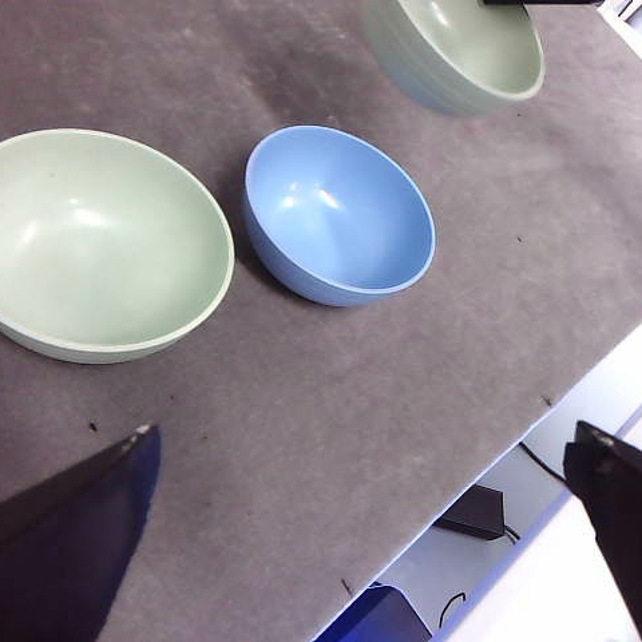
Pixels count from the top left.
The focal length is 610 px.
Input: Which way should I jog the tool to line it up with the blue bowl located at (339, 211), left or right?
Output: Left
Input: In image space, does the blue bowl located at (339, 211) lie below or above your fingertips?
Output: Above
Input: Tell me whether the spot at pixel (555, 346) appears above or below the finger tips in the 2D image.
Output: Above
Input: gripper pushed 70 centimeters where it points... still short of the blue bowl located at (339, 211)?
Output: No
